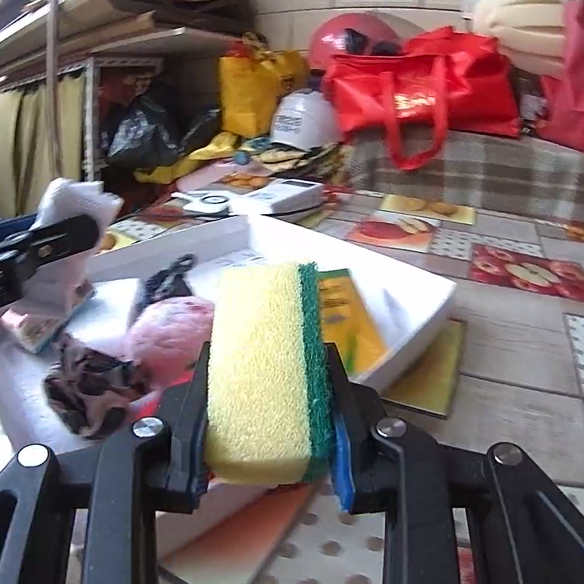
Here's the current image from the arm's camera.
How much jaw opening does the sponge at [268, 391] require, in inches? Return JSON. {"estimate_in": 1.1}
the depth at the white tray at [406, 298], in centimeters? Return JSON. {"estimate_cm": 29.6}
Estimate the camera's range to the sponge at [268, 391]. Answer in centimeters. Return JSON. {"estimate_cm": 8.8}
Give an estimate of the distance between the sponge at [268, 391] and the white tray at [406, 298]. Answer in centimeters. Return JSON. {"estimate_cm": 23.4}
